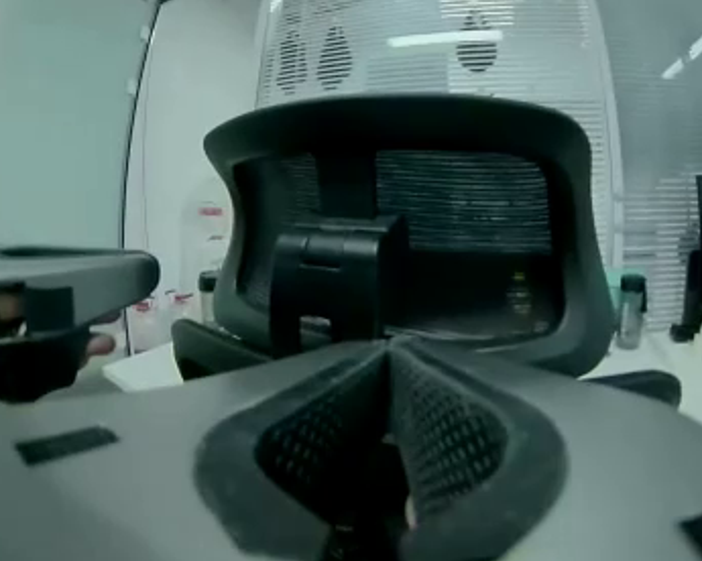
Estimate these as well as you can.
**Question:** How far does the camera sit from the surface at 312,53? I need it in centimeters.
**Answer:** About 102.2 cm.

**Question:** At what distance from the camera does the surface at 114,157 appear? I need it in centimeters.
**Answer:** About 145.1 cm.

**Question:** Please tell me whether the surface at 501,23 or the surface at 114,171 is farther from the camera.
**Answer:** The surface at 114,171.

**Question:** How far is the surface at 332,41 from where the picture was taken? I need it in centimeters.
**Answer:** About 98.0 cm.

**Question:** Judging from the image, how far is the surface at 501,23 from the surface at 332,41? I need it in centimeters.
**Answer:** About 66.2 cm.

**Question:** Let me know the depth of the surface at 462,59. I need it in centimeters.
**Answer:** About 81.4 cm.

**Question:** camera to the surface at 615,279 distance pls
I need it in centimeters.
**Answer:** About 71.5 cm.

